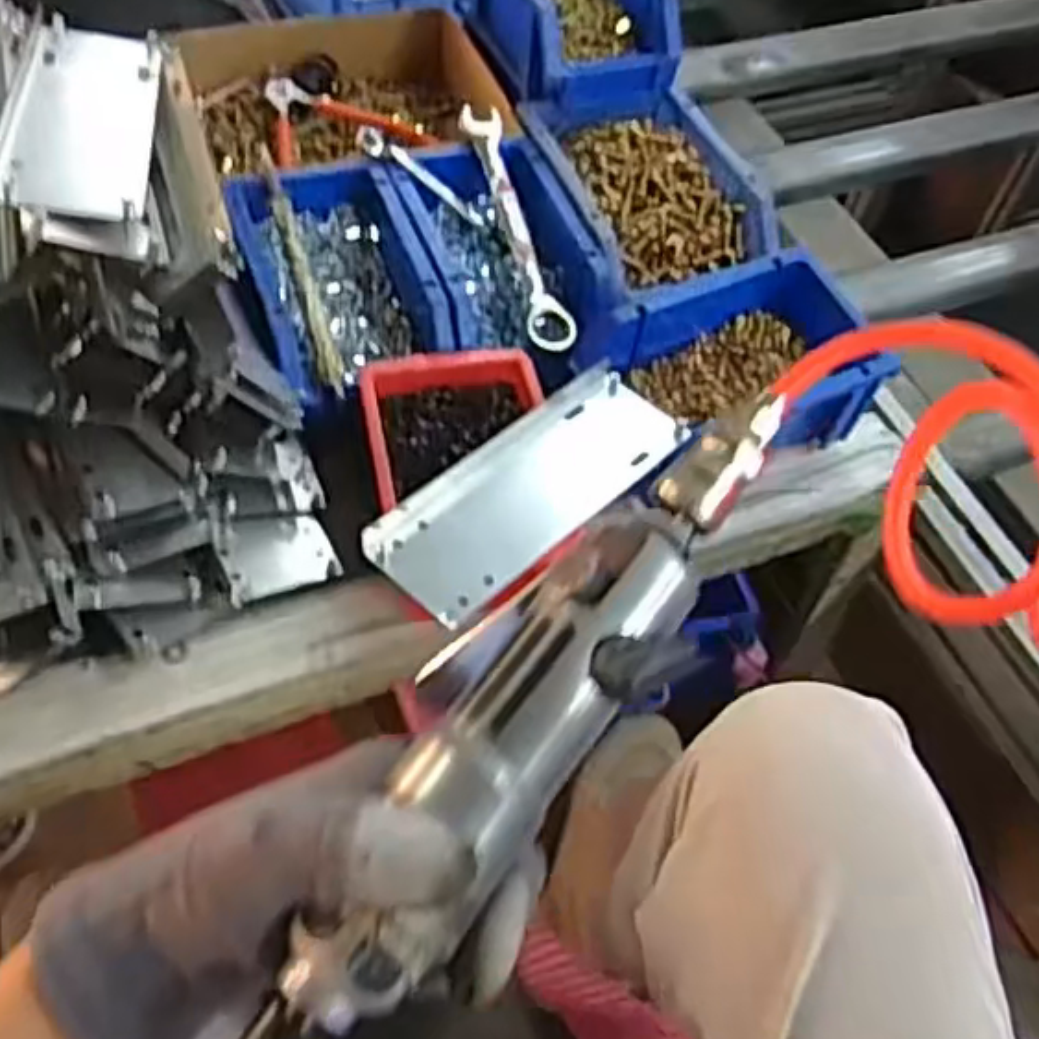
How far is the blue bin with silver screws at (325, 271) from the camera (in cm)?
65.0
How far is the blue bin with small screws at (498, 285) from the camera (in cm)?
67.3
